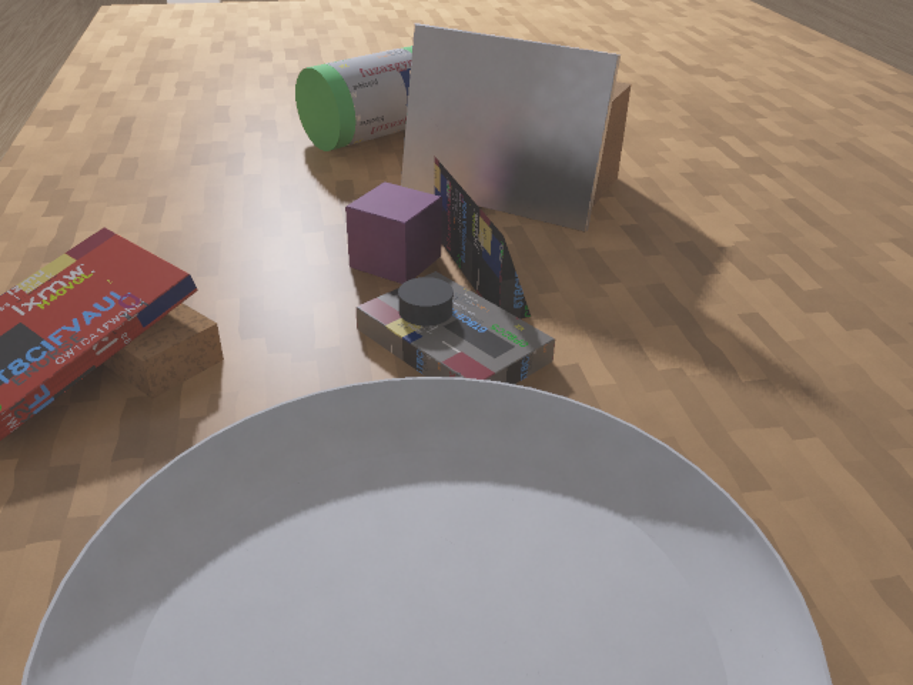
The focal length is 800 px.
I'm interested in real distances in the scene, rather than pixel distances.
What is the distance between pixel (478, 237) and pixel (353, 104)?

Approx. 9 in.

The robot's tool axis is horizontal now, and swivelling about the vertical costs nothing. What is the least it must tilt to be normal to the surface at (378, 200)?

Approx. 90°.

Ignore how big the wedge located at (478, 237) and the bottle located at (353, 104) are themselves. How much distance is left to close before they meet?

Approx. 6 in.

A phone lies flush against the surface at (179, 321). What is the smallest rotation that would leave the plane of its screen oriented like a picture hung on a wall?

Approx. 90°.

